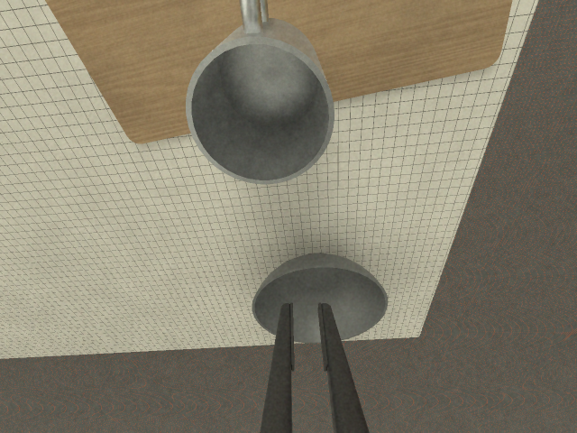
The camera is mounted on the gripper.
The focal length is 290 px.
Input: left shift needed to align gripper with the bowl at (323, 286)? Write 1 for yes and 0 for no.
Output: 0
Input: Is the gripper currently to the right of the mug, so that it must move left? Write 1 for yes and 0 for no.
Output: 1
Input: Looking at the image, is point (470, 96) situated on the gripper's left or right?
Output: right
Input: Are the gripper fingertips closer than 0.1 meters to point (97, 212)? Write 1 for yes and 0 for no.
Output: 0
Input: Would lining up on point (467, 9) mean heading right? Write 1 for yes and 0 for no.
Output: 1
